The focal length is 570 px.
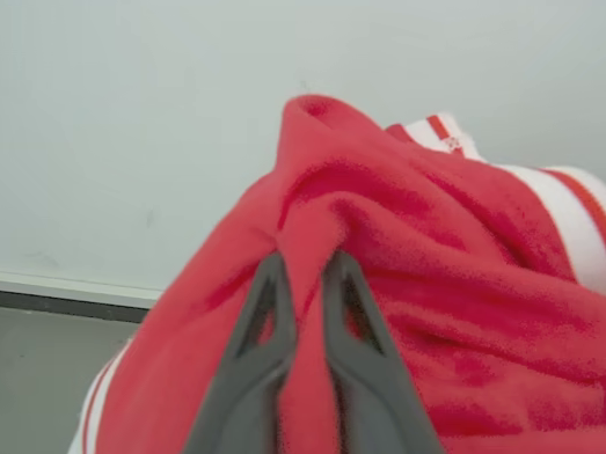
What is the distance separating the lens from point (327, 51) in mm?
430

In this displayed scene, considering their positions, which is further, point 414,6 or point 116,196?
point 116,196

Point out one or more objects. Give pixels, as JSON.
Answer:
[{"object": "garment", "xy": [538, 386]}]

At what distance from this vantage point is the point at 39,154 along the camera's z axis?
58.6 cm

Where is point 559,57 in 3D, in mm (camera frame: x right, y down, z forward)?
(179, -119, 391)

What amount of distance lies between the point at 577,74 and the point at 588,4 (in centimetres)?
5.2

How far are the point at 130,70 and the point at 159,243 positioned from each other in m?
0.218

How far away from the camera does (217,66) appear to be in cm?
46.4

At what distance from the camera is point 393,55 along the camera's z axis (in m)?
0.420

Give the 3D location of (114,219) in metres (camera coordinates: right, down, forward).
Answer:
(-0.209, -0.008, 0.629)

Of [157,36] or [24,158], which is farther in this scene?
[24,158]

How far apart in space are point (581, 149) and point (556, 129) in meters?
0.027

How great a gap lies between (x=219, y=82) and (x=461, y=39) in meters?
0.199

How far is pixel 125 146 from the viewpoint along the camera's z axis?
1.805ft

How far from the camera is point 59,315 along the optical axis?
0.786 metres

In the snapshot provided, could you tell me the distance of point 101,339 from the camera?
74.8 cm

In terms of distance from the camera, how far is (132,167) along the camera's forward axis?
56.6cm
